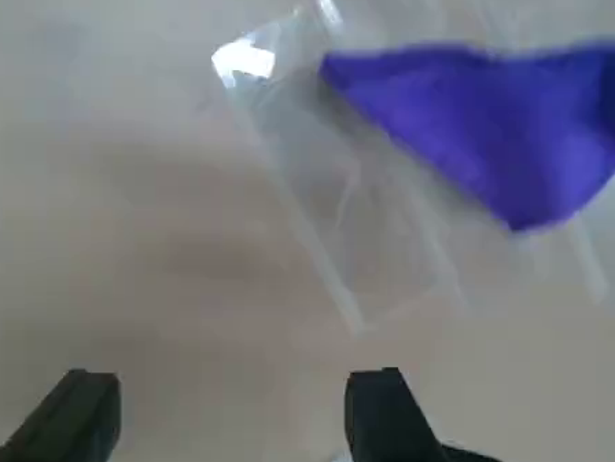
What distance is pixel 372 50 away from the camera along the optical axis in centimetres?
47.5

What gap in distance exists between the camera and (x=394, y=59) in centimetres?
38.5

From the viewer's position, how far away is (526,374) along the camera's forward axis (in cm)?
59.6

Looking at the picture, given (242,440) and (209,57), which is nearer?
(209,57)

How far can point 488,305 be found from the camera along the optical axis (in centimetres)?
56.5

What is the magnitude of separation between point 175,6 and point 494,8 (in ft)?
0.939

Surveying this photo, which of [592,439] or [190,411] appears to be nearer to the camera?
[190,411]

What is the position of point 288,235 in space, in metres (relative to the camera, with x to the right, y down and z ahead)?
(-0.018, 0.004, 0.506)

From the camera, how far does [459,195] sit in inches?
20.73

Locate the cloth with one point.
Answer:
(514, 132)

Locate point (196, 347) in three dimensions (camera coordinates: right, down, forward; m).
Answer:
(-0.109, 0.113, 0.517)

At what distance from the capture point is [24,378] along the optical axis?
0.493 meters

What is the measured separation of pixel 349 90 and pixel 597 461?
0.549 meters

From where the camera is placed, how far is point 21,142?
0.439 metres

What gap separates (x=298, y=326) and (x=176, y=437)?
0.560 feet

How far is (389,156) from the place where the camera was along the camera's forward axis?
503 mm

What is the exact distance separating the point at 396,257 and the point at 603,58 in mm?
251

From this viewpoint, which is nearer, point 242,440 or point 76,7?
point 76,7
